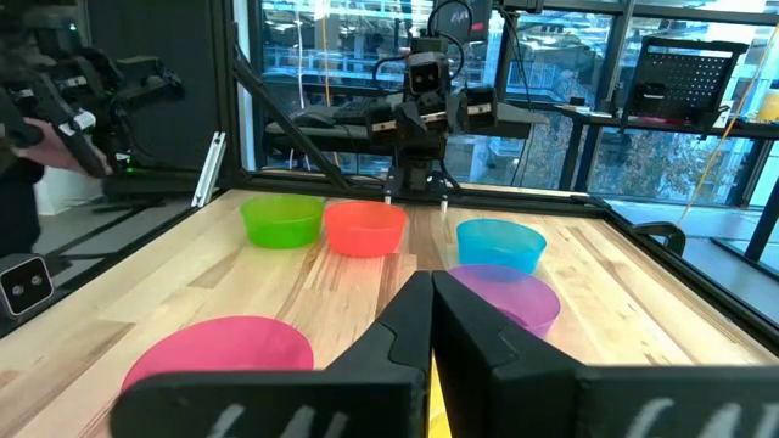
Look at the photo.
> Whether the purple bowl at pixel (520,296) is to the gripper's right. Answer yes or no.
yes
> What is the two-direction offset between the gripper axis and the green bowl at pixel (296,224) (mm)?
left 146 millimeters; down 136 millimeters
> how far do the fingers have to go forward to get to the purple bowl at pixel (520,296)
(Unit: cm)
27.6 centimeters
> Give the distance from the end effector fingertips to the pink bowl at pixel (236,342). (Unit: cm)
25.5 centimeters
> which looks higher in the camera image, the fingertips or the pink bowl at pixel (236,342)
the fingertips
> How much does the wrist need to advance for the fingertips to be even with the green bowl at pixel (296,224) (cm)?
39.8 centimeters
